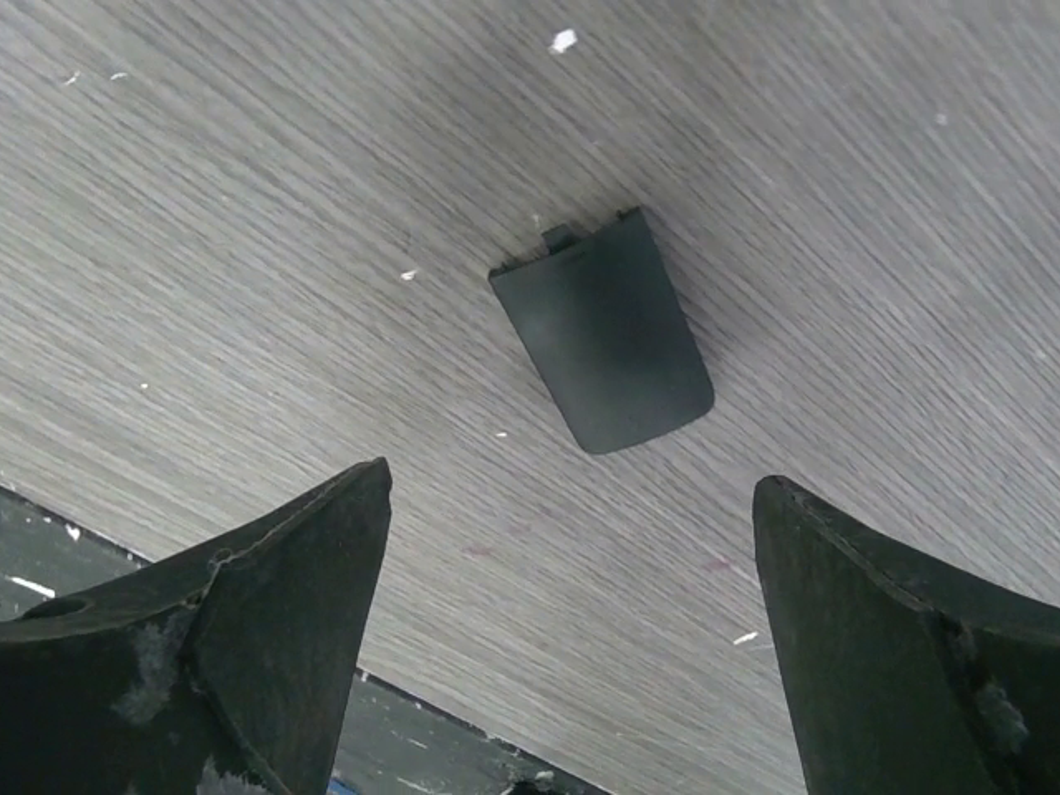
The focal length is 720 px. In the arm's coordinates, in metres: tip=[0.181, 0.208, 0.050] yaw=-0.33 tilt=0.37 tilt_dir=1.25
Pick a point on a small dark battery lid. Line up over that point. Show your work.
Small dark battery lid: at (590, 302)
Spot straight below the gripper: (570, 398)
Gap right in the picture: about 0.005 m
Gap up in the picture: about 0.027 m
Picture right, in the arm's axes = (cos(yaw), sin(yaw)) = (cos(-0.33), sin(-0.33)) = (0.946, -0.324)
Picture up, in the arm's axes = (-sin(yaw), cos(yaw)) = (0.324, 0.946)
Move = gap right * picture right + gap up * picture up = 0.005 * (0.946, -0.324) + 0.027 * (0.324, 0.946) = (0.013, 0.024) m
Target = tip + move = (0.181, 0.208) + (0.013, 0.024) = (0.194, 0.232) m
Length of the move = sqrt(0.013^2 + 0.024^2) = 0.027 m
Lined up to begin with (within 0.02 m)? 0.027 >= 0.02, so no
